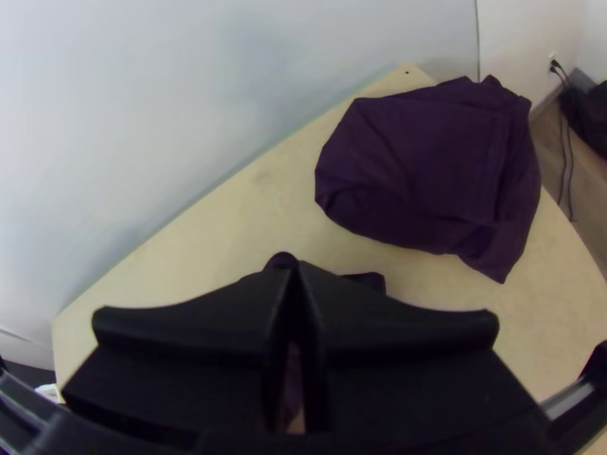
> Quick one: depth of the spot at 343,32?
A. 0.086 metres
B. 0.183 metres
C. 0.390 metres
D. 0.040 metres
C
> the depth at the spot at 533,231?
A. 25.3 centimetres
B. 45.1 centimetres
A
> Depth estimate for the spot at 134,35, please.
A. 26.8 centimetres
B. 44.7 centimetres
A
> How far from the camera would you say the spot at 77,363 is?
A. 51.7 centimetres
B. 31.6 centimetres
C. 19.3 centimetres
A
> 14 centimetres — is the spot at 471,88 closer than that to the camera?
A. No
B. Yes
A
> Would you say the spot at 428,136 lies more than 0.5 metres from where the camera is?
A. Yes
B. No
B
